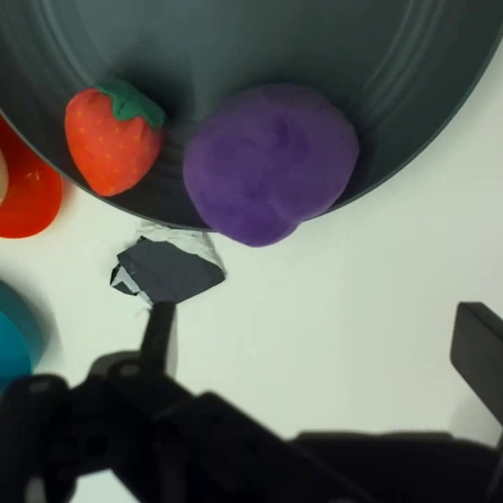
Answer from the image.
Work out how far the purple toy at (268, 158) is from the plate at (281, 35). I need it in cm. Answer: about 7.3 centimeters
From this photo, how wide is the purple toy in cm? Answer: about 7.9 centimeters
